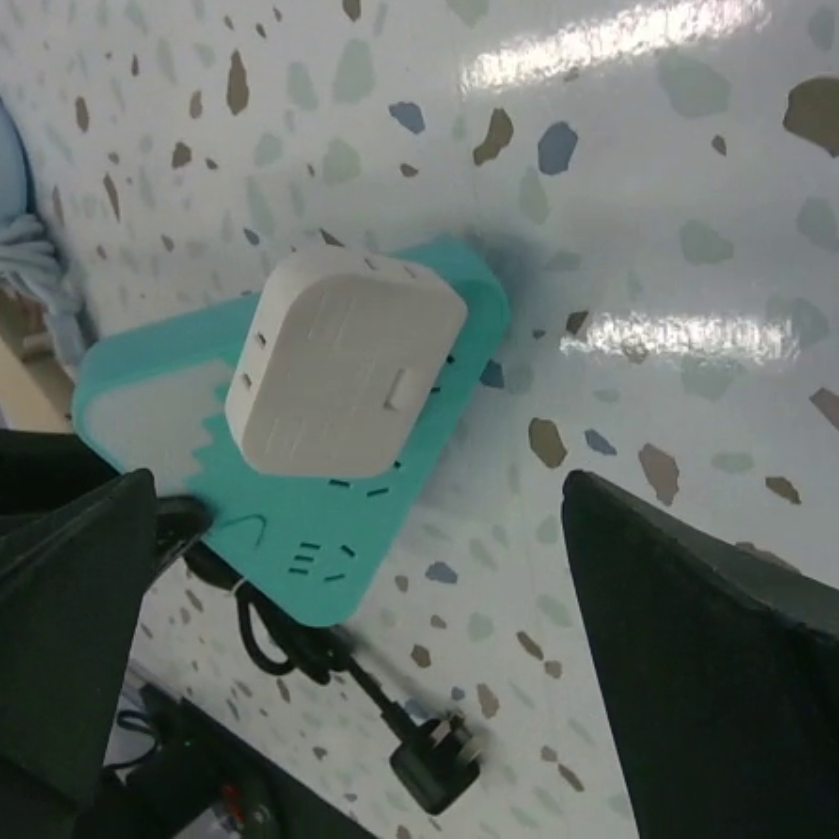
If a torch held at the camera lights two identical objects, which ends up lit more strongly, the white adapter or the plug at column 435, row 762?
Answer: the white adapter
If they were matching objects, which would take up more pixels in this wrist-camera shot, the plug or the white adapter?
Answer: the white adapter
